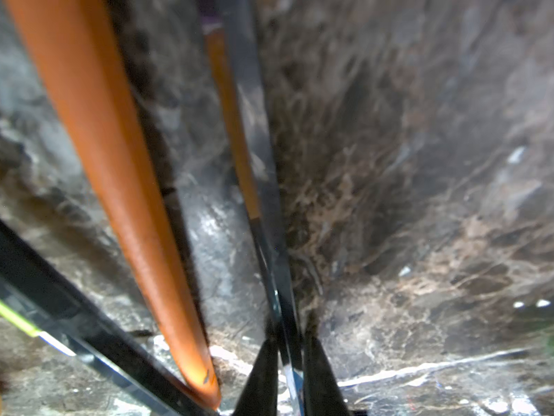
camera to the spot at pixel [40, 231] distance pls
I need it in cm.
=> around 6.8cm
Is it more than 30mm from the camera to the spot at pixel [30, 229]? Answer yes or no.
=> yes
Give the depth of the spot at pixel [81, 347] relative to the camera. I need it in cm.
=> around 6.6cm
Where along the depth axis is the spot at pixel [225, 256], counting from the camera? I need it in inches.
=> around 2.7in
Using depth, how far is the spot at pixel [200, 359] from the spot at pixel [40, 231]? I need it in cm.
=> around 6.2cm
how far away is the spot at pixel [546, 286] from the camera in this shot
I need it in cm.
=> around 7.0cm
